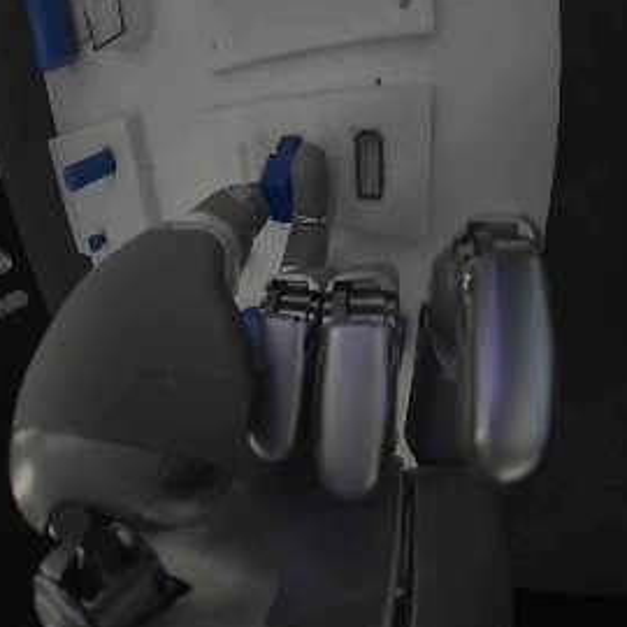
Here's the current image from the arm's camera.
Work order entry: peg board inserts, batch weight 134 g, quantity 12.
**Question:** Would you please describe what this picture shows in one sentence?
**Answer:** A grey robotic hand holds a small blue block above a pale board with a rectangular slot, with other blue pieces nearby.

**Question:** Estimate how far from the lens the small blue peg at (286, 175) is. Use a full sentence.
**Answer:** Judging by eye, the small blue peg at (286, 175) is 124 mm from the camera.

**Question:** Which of pixel (486, 52) and pixel (66, 154) is the camera farther from? Use a full sentence.
**Answer:** In terms of distance to the camera, between pixel (486, 52) and pixel (66, 154) the larger belongs to pixel (66, 154).

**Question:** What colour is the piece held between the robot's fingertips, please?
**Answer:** Blue

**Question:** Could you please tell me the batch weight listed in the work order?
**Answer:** 134 g

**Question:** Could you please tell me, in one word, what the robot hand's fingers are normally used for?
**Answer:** Grasping

